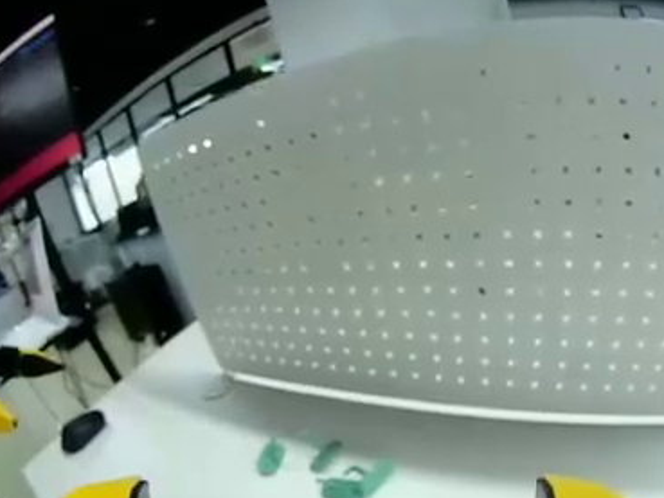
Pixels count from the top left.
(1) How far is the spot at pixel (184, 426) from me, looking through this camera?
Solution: In camera coordinates, the spot at pixel (184, 426) has a depth of 46.3 cm.
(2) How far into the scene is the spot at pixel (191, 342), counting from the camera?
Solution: The depth of the spot at pixel (191, 342) is 70.7 cm.
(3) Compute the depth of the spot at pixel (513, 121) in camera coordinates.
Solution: Measured from the camera, the spot at pixel (513, 121) is 25.0 cm away.
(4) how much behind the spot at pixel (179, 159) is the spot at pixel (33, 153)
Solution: Depth-wise, the spot at pixel (33, 153) exceeds the spot at pixel (179, 159) by 17.1 cm.
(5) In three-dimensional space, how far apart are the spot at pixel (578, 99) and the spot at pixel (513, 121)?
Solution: The spot at pixel (513, 121) lies at a distance from the spot at pixel (578, 99) of about 5.4 cm.
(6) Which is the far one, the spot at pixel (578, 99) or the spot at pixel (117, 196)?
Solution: Of the spot at pixel (578, 99) and the spot at pixel (117, 196), the more remote from the camera is the spot at pixel (117, 196).
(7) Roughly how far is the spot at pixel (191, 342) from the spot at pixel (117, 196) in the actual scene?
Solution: The direct distance between the spot at pixel (191, 342) and the spot at pixel (117, 196) works out to 517.9 cm.
